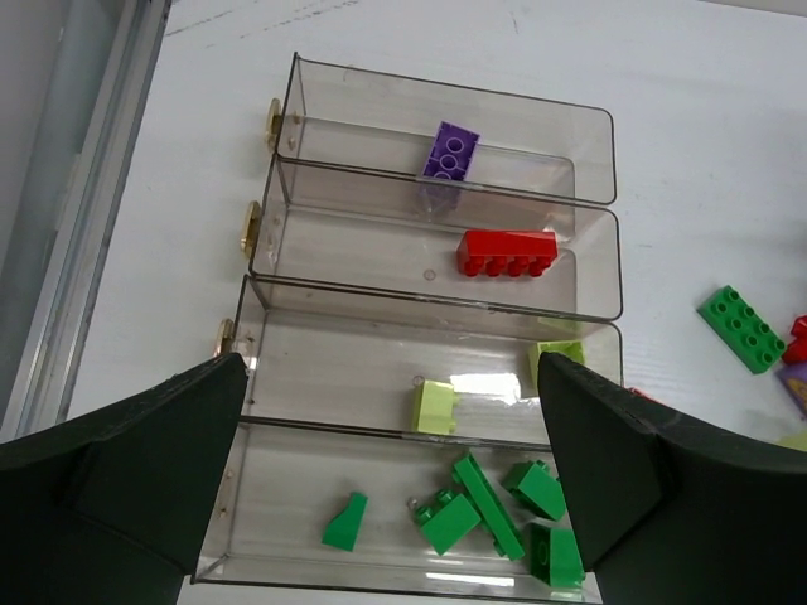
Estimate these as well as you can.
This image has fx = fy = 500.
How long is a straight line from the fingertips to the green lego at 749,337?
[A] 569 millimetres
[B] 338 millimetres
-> B
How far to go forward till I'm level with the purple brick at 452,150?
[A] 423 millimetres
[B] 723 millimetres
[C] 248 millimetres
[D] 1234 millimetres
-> C
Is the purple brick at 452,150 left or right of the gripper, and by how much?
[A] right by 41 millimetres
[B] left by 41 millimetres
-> A
